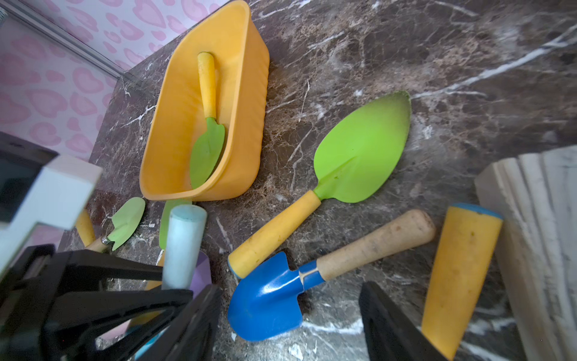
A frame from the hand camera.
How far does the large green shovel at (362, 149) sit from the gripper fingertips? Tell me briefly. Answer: 13.8 cm, roughly.
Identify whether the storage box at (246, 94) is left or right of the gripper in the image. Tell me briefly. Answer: Left, that's it.
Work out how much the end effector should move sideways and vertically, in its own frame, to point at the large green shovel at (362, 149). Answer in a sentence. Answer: Move 6.9 cm right and 2.9 cm up.
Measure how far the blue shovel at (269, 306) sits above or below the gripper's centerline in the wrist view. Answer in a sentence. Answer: You need 9.6 cm down.
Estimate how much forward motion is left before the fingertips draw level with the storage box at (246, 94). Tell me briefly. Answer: Around 17.4 cm forward.
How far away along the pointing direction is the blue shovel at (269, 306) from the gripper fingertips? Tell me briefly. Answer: 5.8 cm along the approach axis.
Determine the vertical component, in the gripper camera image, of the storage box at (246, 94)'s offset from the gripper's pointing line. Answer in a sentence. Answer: You need 6.8 cm up.
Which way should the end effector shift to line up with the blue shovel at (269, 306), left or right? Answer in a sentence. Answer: For the blue shovel at (269, 306), it's left.
